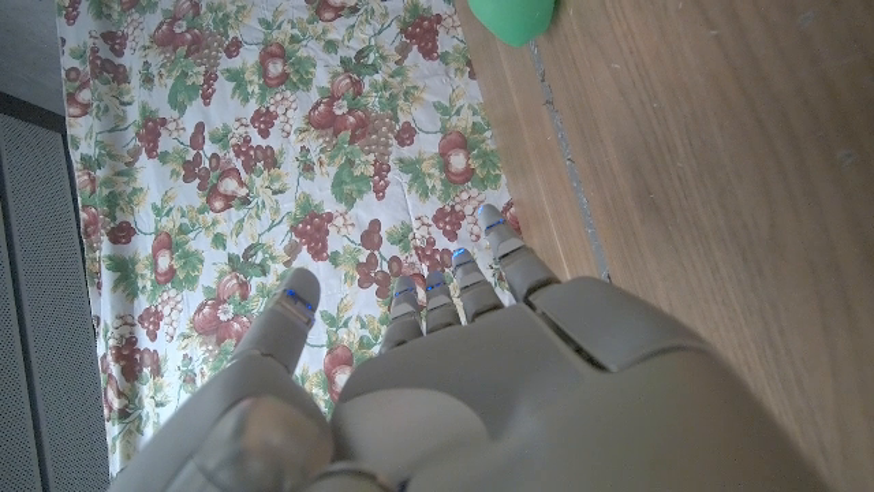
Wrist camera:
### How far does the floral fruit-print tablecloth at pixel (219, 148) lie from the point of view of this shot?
62.0cm.

